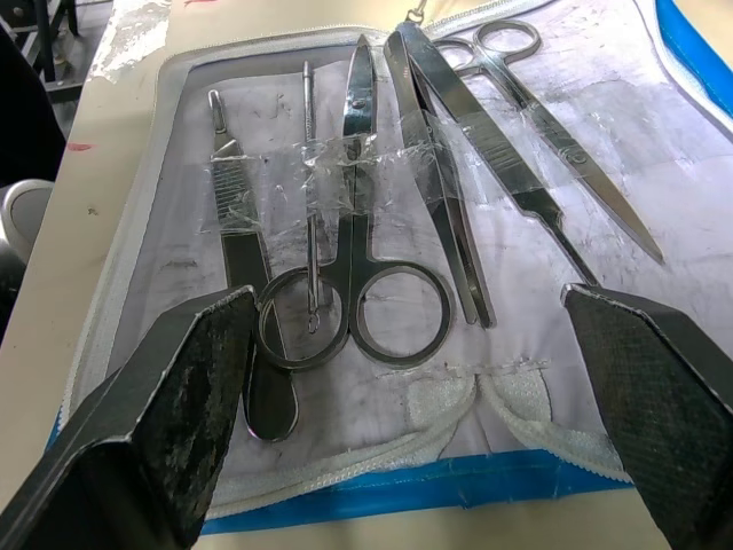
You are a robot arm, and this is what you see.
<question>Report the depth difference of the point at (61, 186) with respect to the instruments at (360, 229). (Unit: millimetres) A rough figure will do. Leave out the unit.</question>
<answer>20</answer>
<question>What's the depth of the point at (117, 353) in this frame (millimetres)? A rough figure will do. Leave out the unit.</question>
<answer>100</answer>
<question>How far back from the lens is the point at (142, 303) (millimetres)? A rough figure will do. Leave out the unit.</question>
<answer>110</answer>
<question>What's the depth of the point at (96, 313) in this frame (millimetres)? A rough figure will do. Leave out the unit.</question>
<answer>105</answer>
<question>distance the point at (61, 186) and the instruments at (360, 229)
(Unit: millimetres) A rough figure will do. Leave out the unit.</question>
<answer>95</answer>
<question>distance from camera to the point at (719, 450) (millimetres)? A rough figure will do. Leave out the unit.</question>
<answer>57</answer>
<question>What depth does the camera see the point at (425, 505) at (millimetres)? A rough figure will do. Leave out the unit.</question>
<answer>83</answer>
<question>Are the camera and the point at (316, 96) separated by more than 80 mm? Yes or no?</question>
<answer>yes</answer>
